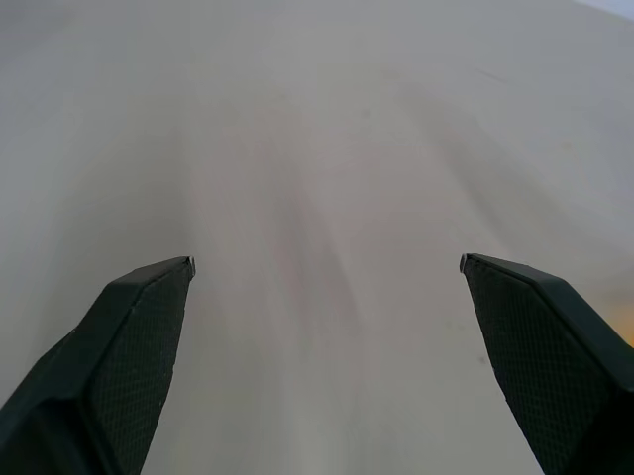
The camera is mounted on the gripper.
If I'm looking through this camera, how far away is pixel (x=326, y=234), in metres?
0.193
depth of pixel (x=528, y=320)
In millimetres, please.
73
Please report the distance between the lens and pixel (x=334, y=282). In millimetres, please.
178
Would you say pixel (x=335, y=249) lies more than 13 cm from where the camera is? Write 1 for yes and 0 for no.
1
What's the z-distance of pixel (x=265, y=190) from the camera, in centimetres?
20.8
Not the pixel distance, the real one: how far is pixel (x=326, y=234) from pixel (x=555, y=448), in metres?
0.137
